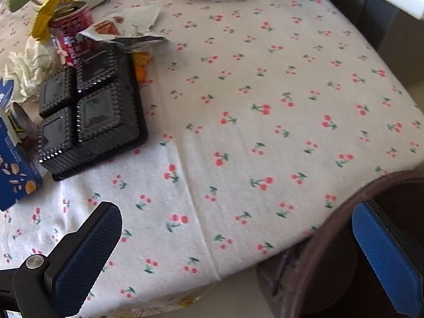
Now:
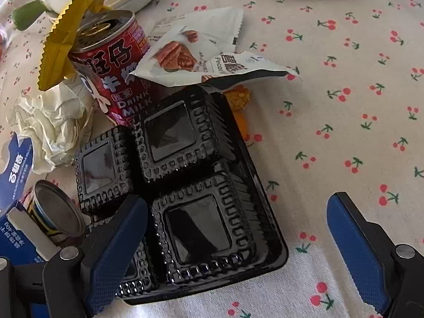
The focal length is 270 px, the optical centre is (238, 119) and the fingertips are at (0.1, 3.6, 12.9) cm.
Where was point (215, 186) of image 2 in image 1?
[110, 88]
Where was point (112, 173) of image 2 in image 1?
[61, 89]
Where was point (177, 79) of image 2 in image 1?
[104, 37]
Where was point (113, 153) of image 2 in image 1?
[64, 79]
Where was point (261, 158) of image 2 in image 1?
[150, 92]
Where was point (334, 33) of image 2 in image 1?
[219, 23]
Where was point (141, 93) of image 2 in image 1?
[85, 49]
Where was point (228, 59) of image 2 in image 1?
[139, 34]
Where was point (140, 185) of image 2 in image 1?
[74, 93]
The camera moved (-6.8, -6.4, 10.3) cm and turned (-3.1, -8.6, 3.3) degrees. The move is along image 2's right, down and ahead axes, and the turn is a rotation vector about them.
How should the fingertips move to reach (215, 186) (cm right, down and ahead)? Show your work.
Match in image 1: (110, 88)
Lens distortion: large, but it mostly cancels out here
With the camera's turn undone = (110, 88) rotated by (3.1, 8.6, -3.3) degrees = (154, 81)
Shift in y = 81 − 186 = -105 px
Pixels from centre = 81 − 119 = -38 px
Depth = (focal length × move down − pixels from centre × move ahead) ÷ shift = (270 × (-6.4) − (-38) × 10.3) ÷ (-105) = (-1728 − (-391.4)) ÷ (-105) = -1336.6 ÷ (-105) = 12.7 cm
Right of the camera = (x − centre x) × depth ÷ focal length = (215 − 238) × 12.7 ÷ 270 = -1.1 cm
Down from the camera = (y − centre y) × depth ÷ focal length = (186 − 119) × 12.7 ÷ 270 = 3.2 cm
Offset = (right, down, depth) − fingertips = (-1.1, 3.2, 12.7) − (0.1, 3.6, 12.9) = (-1.2, -0.4, -0.2) cm
Is that point where the fingertips would close? yes
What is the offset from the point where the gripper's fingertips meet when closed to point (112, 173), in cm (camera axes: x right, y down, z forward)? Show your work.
Match in image 1: (61, 89)
Lens distortion: too large to triangulate
Estimated depth ≈ 13.8 cm
Right of the camera ≈ -7.1 cm
Down from the camera ≈ 3.1 cm
Offset = (right, down, depth) − fingertips = (-7.1, 3.1, 13.8) − (0.1, 3.6, 12.9) = (-7.2, -0.5, 0.9) cm
Is that point where the fingertips would close? no
